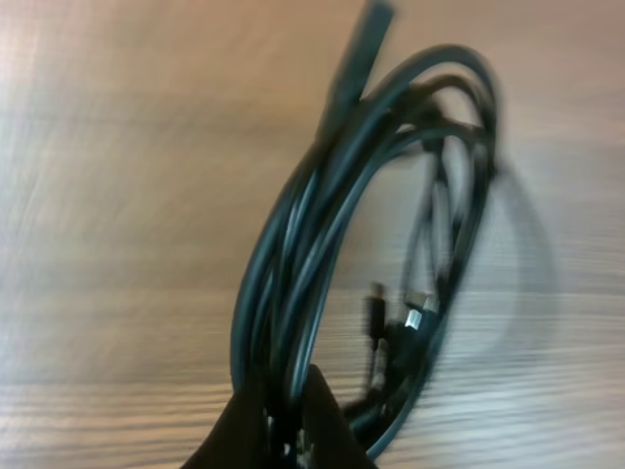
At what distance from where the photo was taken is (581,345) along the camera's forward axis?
245mm

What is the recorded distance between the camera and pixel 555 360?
24.2cm

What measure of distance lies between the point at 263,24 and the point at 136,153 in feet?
0.225

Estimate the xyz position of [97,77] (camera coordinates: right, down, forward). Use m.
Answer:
(-0.077, -0.056, 0.146)

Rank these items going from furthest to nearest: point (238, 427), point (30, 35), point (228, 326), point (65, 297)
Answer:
1. point (228, 326)
2. point (65, 297)
3. point (30, 35)
4. point (238, 427)

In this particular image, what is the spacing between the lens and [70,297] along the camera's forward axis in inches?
6.35

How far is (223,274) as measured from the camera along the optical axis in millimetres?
177

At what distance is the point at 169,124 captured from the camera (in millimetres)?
157

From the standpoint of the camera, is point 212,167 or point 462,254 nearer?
point 212,167

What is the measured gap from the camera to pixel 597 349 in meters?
0.249

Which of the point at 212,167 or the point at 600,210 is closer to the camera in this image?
the point at 212,167

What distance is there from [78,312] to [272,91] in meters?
0.117

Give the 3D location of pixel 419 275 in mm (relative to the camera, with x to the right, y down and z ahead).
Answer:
(50, 19, 202)

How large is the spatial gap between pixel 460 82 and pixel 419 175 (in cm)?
4.4

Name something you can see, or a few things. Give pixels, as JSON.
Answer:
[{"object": "cable coil", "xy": [289, 254]}]

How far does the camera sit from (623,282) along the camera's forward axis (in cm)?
24.1

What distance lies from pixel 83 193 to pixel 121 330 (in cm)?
5.8

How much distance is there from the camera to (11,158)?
0.474 feet
